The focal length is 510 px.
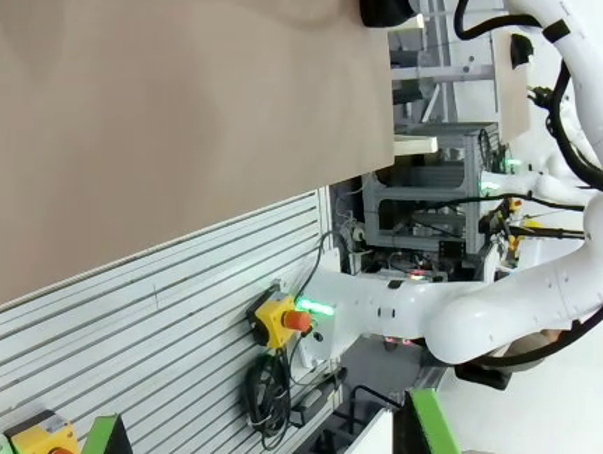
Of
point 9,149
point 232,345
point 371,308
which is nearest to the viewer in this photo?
point 9,149

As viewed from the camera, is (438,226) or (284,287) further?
(438,226)

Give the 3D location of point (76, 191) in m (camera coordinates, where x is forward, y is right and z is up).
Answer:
(0.452, -0.213, 0.037)

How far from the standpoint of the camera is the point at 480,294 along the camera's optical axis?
0.859 metres

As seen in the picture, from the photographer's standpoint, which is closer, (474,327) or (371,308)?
(474,327)

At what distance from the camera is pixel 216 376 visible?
2.806ft

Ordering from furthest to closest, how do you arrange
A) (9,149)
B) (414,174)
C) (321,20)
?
(414,174) > (321,20) > (9,149)

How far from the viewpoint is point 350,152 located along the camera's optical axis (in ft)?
3.046

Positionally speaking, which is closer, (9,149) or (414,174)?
(9,149)

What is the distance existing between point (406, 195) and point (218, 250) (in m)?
2.071

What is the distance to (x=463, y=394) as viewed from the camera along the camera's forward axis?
3945 millimetres

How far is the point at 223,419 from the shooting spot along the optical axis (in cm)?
87.5

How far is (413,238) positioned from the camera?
112.36 inches

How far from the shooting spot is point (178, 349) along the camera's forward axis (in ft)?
2.534

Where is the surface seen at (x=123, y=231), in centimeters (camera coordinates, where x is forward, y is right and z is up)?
(50.5, -18.3, -0.3)

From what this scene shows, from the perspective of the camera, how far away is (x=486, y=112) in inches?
148.58

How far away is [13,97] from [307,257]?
76.3cm

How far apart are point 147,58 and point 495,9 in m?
3.662

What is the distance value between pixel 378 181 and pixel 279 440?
83.24 inches

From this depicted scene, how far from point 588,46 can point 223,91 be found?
1.788 ft

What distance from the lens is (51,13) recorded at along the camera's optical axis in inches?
15.99

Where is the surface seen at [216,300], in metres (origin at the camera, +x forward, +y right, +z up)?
(0.844, -0.143, -0.123)

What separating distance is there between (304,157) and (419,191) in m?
2.028
